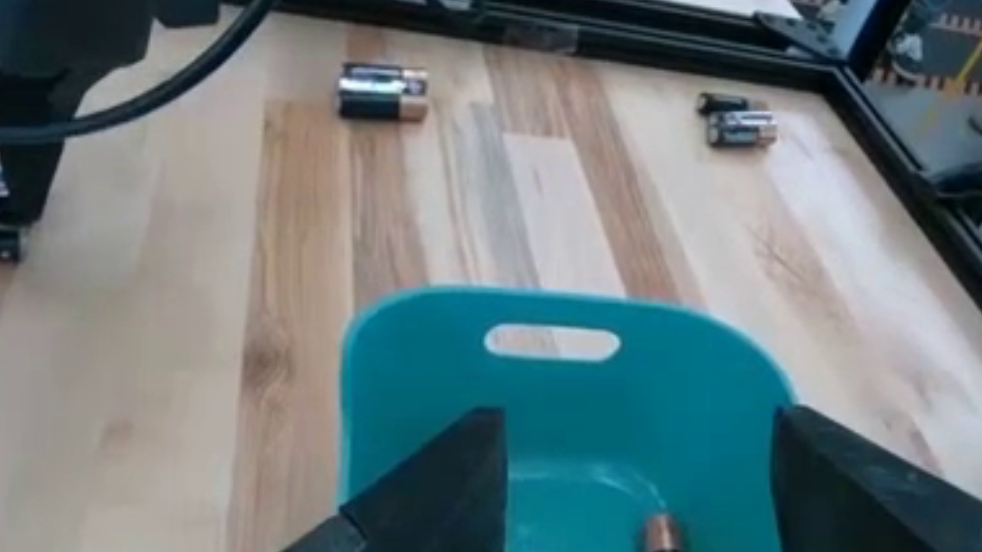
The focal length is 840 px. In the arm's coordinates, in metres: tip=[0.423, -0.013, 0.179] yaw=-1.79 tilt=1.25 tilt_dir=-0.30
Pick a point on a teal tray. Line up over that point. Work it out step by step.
Teal tray: pixel (638, 428)
Where the gripper would land: below the image
Error right in the image ≈ 0.058 m
Error up in the image ≈ 0.142 m
Image right, in the arm's axes = (cos(yaw), sin(yaw)) = (cos(-1.79), sin(-1.79)) = (-0.217, -0.976)
Image up, in the arm's axes = (-sin(yaw), cos(yaw)) = (0.976, -0.217)
Move = error right * image right + error up * image up = 0.058 * (-0.217, -0.976) + 0.142 * (0.976, -0.217) = (0.126, -0.087) m
Target = tip + move = (0.423, -0.013) + (0.126, -0.087) = (0.549, -0.100) m
Distance to move = sqrt(0.126^2 + (-0.087)^2) = 0.153 m
Lined up before moving (within 0.02 m)? 0.153 >= 0.02, so no
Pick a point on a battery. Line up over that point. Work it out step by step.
Battery: pixel (662, 535)
Where the gripper would land: below the image
Error right in the image ≈ 0.069 m
Error up in the image ≈ 0.108 m
Image right, in the arm's axes = (cos(yaw), sin(yaw)) = (cos(-1.79), sin(-1.79)) = (-0.217, -0.976)
Image up, in the arm's axes = (-sin(yaw), cos(yaw)) = (0.976, -0.217)
Move = error right * image right + error up * image up = 0.069 * (-0.217, -0.976) + 0.108 * (0.976, -0.217) = (0.090, -0.091) m
Target = tip + move = (0.423, -0.013) + (0.090, -0.091) = (0.513, -0.104) m
Distance to move = sqrt(0.090^2 + (-0.091)^2) = 0.128 m
Lined up before moving (within 0.02 m)? 0.128 >= 0.02, so no
